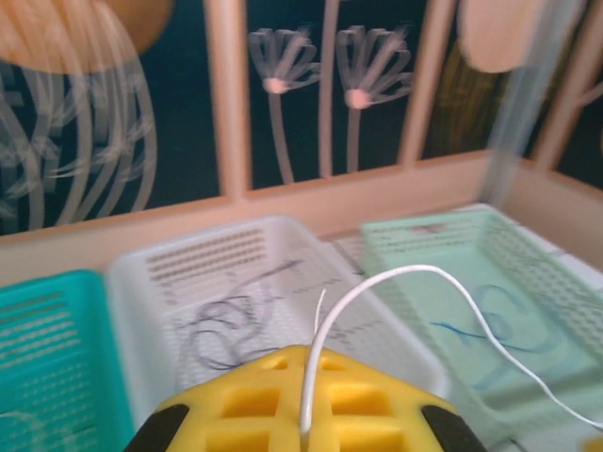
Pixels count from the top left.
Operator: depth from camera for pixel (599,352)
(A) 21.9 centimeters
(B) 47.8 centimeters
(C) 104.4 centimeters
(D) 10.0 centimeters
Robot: B
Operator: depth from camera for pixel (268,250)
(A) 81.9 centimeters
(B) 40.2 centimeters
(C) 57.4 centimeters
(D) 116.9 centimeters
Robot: C
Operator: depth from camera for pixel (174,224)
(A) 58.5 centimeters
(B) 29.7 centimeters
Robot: A
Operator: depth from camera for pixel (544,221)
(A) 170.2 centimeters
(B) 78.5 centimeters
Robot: B
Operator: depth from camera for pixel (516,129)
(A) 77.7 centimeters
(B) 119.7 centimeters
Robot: A
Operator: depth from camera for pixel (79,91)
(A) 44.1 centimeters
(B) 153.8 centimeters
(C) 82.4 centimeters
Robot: A
